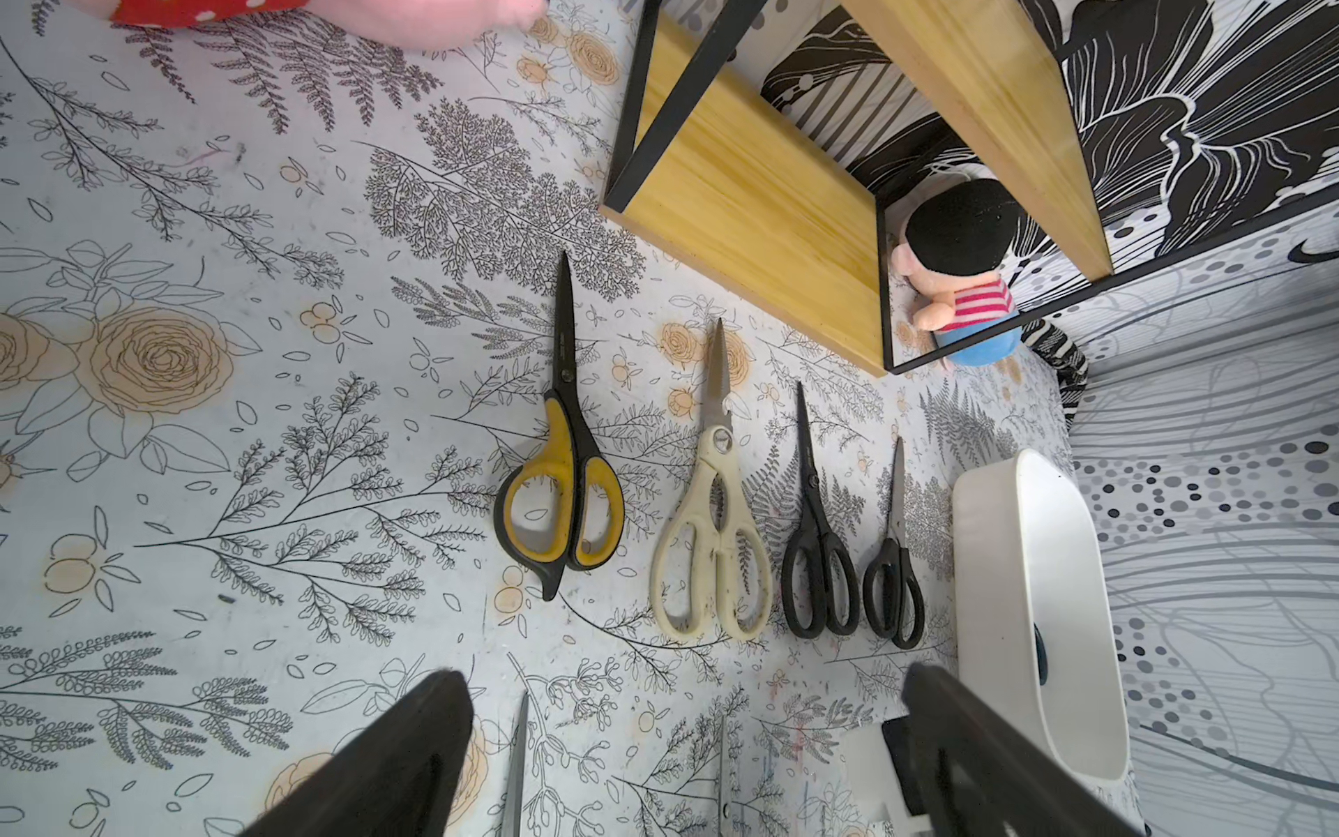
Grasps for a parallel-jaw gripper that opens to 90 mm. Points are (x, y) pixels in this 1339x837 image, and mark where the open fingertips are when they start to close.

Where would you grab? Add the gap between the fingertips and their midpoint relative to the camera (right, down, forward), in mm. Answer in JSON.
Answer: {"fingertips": [[475, 511], [626, 488]], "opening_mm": 80, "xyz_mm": [-60, 37, 239]}

